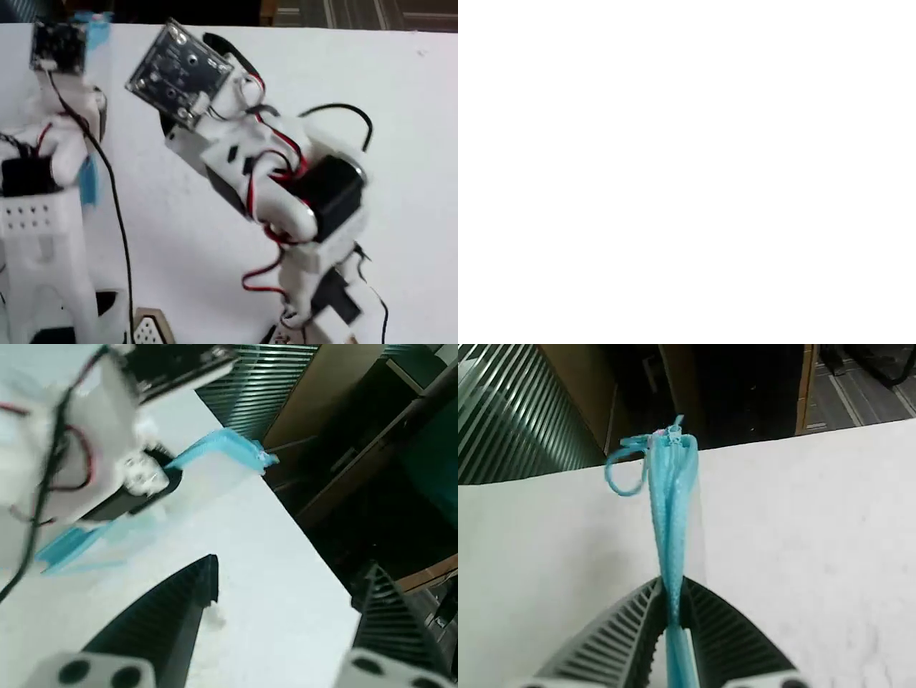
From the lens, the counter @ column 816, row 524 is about 342 millimetres away.
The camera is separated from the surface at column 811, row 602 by 299 millimetres.
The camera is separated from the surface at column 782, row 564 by 325 millimetres.
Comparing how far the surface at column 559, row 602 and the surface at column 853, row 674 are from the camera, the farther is the surface at column 559, row 602.
